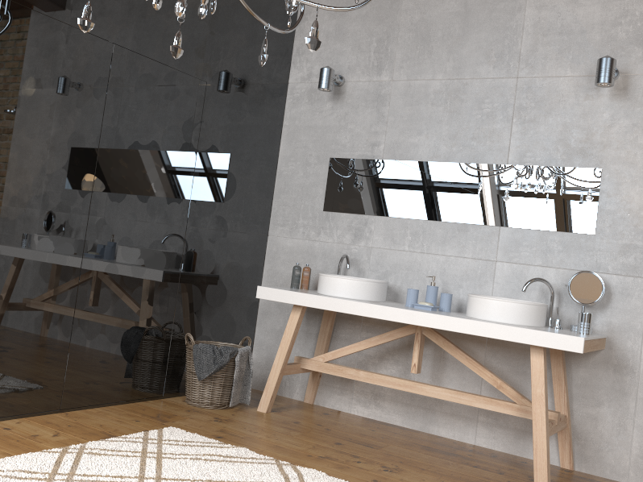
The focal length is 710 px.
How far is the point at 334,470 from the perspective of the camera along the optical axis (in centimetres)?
341

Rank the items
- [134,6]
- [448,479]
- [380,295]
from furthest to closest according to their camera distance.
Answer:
[380,295] > [134,6] > [448,479]

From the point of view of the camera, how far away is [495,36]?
173 inches

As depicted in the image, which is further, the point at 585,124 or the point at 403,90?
the point at 403,90

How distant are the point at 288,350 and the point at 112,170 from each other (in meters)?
1.50

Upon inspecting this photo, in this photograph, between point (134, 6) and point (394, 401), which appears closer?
point (134, 6)

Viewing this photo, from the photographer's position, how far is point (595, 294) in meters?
3.85

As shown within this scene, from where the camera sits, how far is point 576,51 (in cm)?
412

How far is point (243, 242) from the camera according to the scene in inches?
197

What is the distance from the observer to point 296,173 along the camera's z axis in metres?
5.13

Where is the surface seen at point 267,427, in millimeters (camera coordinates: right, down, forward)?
(-301, 1054, 4082)

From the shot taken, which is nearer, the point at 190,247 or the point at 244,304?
the point at 190,247

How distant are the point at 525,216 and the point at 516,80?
0.85 meters

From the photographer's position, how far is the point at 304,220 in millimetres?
5056

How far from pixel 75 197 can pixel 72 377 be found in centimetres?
97

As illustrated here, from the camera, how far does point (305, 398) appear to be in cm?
489

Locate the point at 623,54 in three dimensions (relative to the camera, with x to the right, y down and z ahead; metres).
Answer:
(1.72, -1.06, 3.97)

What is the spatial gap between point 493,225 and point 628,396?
4.01 ft

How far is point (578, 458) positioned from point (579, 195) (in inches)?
57.8

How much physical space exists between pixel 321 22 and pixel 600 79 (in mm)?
2130

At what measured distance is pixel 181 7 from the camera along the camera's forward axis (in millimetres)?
2767

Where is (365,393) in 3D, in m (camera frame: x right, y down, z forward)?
(0.29, 0.99, 4.67)

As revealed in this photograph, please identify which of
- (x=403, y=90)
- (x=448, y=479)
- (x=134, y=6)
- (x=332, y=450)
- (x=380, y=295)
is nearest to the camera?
(x=448, y=479)
